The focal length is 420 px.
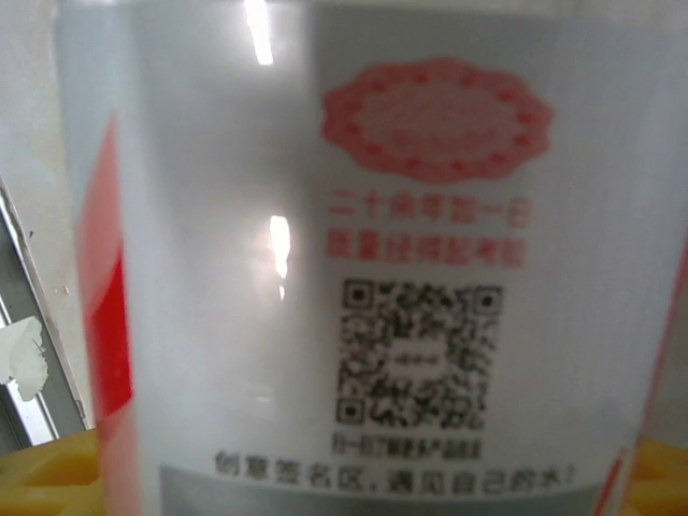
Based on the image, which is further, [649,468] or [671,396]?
[671,396]

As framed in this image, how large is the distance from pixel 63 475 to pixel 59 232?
0.048 meters

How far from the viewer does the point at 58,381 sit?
0.326ft

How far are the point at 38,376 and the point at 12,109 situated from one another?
5.9 centimetres

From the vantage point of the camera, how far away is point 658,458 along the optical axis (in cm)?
6.6

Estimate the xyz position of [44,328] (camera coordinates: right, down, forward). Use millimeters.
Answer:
(-67, 15, 93)

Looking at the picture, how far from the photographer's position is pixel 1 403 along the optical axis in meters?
0.099

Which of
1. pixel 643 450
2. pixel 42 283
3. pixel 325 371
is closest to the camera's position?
pixel 325 371

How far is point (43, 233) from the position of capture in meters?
0.087

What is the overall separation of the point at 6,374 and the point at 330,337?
9.0 centimetres

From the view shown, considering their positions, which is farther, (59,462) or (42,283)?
(42,283)

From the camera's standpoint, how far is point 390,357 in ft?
0.152

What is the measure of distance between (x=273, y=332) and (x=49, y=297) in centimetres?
7.2

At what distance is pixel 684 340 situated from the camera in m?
0.099

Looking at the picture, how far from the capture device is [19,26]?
7.7 centimetres

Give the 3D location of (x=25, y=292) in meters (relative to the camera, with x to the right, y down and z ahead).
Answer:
(-0.068, 0.006, 0.089)

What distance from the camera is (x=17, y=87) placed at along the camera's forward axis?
3.13 inches
